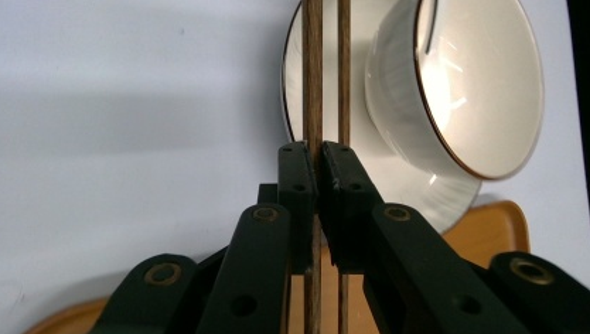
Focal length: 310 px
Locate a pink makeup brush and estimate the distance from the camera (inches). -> This photo doesn't show any pink makeup brush.
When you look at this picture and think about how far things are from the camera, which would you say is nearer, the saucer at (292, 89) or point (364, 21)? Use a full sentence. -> Comparing the saucer at (292, 89) and point (364, 21), the smaller distance from the camera belongs to the saucer at (292, 89).
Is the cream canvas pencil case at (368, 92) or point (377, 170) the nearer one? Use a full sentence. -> This image doesn't seem to have a cream canvas pencil case in it.
